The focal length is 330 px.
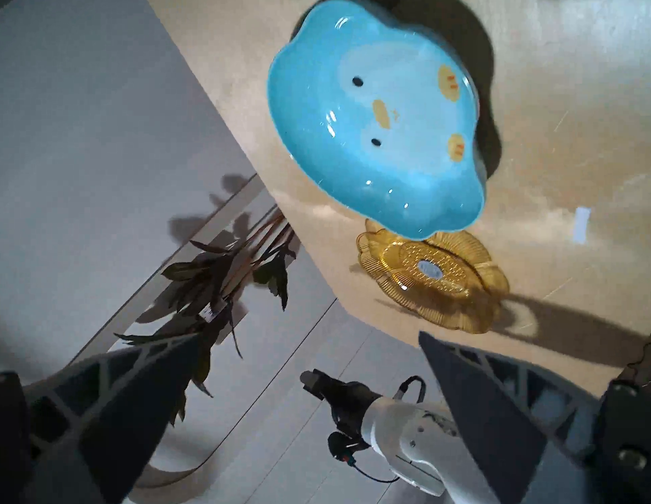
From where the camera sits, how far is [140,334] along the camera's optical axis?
57.50 inches

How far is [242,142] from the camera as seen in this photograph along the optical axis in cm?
53.9

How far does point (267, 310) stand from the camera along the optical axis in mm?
2249

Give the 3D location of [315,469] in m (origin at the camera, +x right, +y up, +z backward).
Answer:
(-0.066, -1.596, -2.276)

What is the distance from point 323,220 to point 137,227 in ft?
4.264

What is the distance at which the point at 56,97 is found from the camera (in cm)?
99.5

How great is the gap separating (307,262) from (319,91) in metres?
2.085

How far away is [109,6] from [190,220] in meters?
1.025

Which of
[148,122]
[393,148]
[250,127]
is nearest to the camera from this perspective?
[393,148]

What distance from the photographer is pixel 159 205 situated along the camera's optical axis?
5.112ft

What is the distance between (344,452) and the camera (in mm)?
477

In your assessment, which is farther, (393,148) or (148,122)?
(148,122)

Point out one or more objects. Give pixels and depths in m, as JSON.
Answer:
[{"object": "amber plate", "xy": [432, 277], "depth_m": 0.491}, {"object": "penguin plate", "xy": [376, 121], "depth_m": 0.325}]

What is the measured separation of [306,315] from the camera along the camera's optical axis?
8.308ft

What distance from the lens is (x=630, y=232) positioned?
0.237m

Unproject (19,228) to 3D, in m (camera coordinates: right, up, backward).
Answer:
(-1.268, 0.095, -1.150)

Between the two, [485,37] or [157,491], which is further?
[157,491]

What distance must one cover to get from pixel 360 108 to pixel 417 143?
6.8 centimetres
